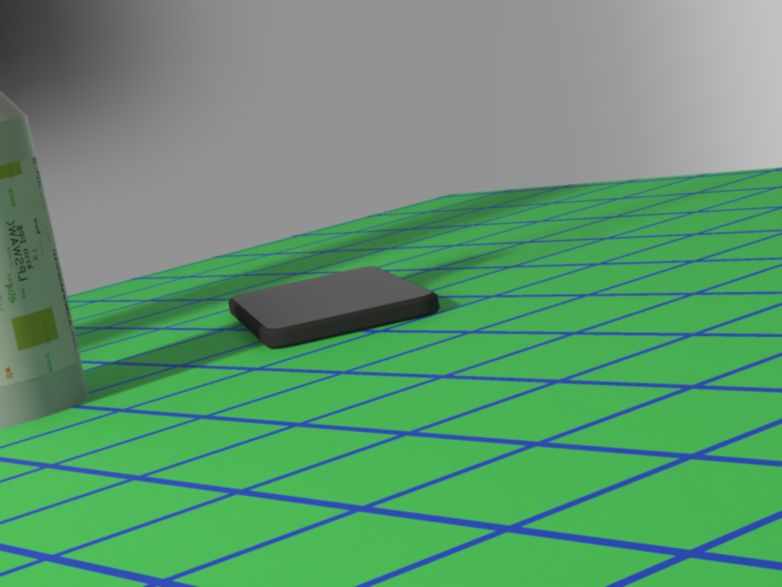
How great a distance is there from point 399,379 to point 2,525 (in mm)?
159

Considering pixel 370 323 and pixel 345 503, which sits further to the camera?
pixel 370 323

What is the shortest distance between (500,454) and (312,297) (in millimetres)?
346

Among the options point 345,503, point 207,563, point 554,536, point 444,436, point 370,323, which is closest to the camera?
point 554,536

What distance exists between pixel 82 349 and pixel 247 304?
3.25 inches

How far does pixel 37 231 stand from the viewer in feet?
2.457

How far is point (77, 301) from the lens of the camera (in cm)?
112.8

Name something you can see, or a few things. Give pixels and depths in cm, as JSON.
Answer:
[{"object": "phone", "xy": [331, 306], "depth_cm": 82.7}]

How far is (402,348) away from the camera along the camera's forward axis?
736 millimetres

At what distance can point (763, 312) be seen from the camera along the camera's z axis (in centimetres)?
66.3

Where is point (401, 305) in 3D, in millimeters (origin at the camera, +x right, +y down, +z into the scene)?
(4, 5, 801)

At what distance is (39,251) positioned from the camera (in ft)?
2.454

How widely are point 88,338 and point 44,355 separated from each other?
208 millimetres

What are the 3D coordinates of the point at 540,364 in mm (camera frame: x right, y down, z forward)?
(48, 23, 650)

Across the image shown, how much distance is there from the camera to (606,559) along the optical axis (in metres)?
0.414

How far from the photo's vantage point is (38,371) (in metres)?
0.743

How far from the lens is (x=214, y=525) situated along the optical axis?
0.515m

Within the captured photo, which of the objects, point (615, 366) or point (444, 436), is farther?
point (615, 366)
